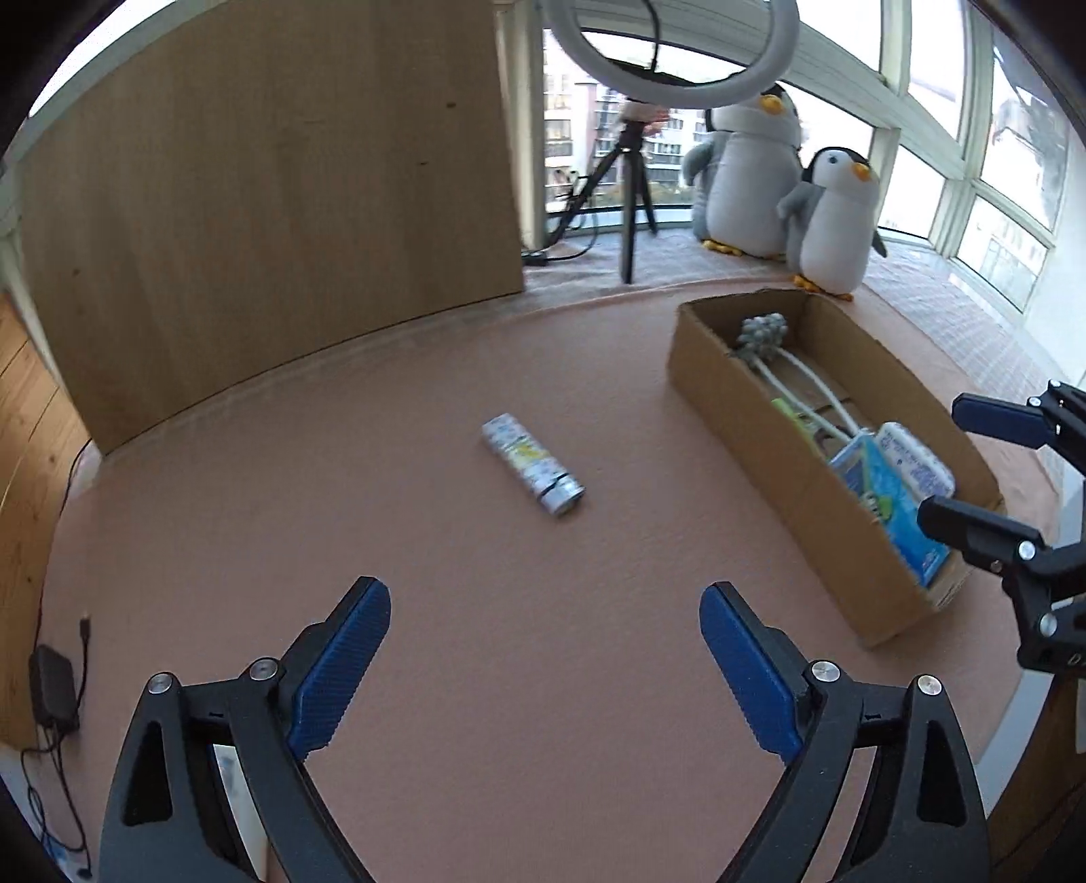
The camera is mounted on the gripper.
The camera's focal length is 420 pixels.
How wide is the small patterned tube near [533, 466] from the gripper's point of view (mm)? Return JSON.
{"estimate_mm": 26}

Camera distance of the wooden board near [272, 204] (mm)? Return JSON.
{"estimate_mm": 256}

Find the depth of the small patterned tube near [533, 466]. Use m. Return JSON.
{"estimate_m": 0.251}

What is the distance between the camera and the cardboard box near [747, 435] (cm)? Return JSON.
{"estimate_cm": 24.1}

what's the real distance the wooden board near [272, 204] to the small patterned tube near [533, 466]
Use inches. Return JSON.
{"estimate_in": 12.8}

